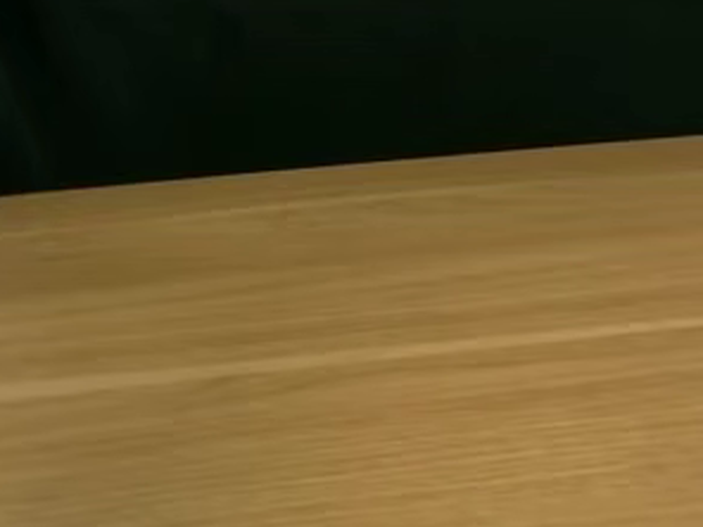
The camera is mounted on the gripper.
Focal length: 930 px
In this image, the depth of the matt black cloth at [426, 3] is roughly 0.690 m.
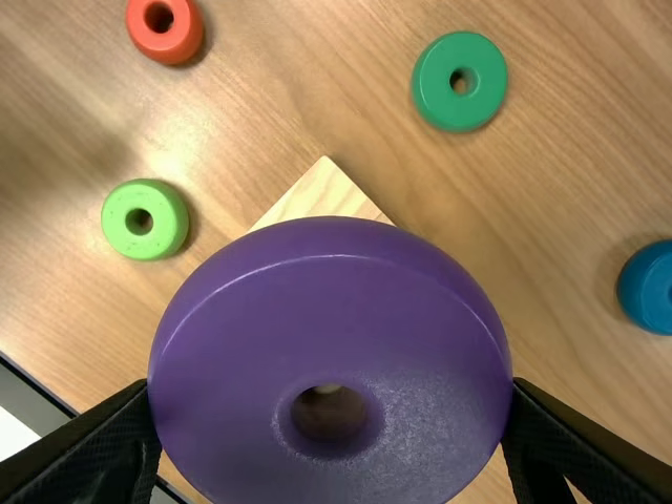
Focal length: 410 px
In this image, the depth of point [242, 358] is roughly 0.081 m.
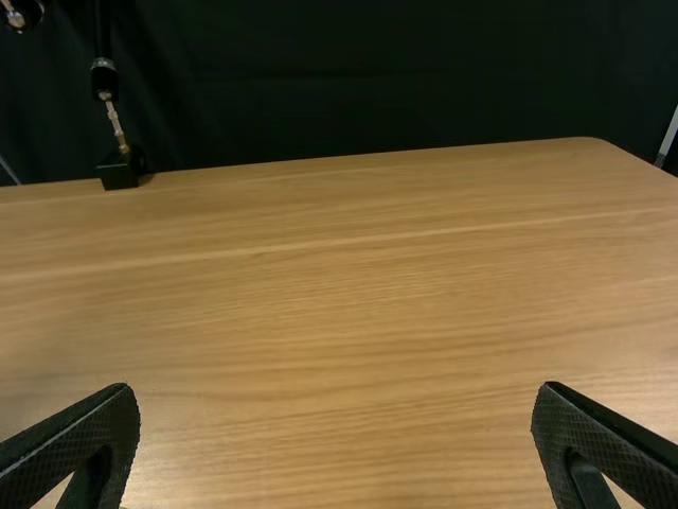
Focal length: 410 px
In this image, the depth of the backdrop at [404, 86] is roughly 0.667 m.
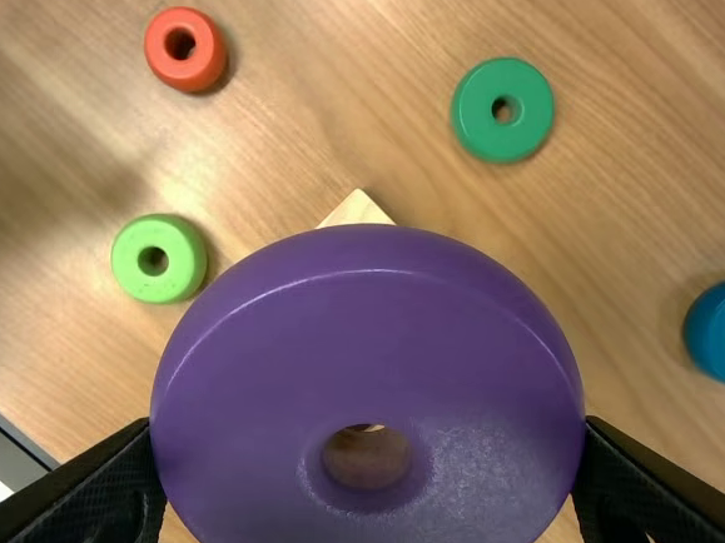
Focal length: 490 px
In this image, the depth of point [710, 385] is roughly 0.315 m.
